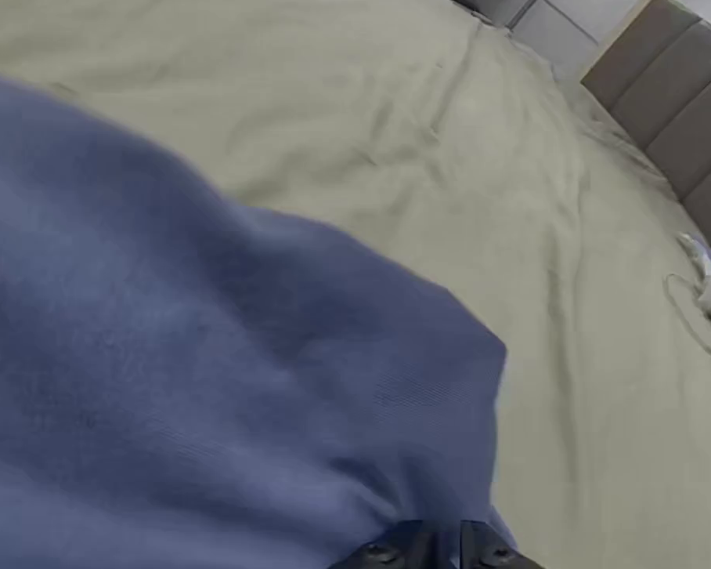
**Question:** Find the depth of the surface at (199, 32). I need it in inches. Tell me briefly.
**Answer:** Its depth is about 10 inches.

**Question:** Please tell me the depth of the surface at (160, 553) as seen from the camera. I need it in inches. Tell me briefly.
**Answer:** That's 3 inches.

**Question:** The surface at (160, 553) and the surface at (169, 146): distance? I need it in inches. Tell me briefly.
**Answer:** 6 inches or so.

**Question:** What's nearer the camera in this picture, the surface at (116, 486) or the surface at (582, 13)? Tell me briefly.
**Answer:** The surface at (116, 486) is closer.

